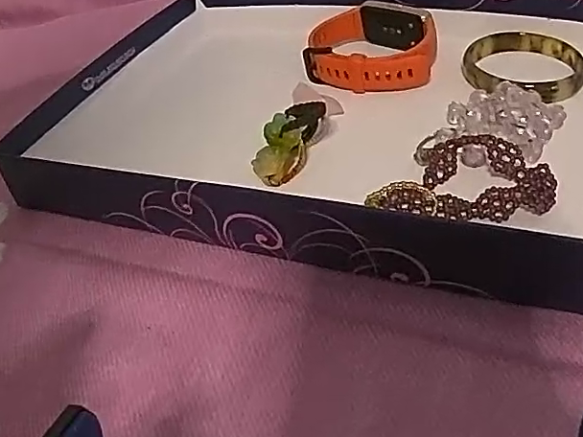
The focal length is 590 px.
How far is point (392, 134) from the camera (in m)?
0.247
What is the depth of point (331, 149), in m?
0.244
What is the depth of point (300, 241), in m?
0.192
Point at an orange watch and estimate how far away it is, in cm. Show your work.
Pixel: (407, 31)
Edge pixels: (304, 49), (436, 43)
Size in the image = √((436 - 304)² + (49 - 43)²) = 132 px
Physical size ≈ 6.4 cm
Distance from the camera = focal length · physical size / size in the image = 590 · 6.4 / 132 = 28.6 cm
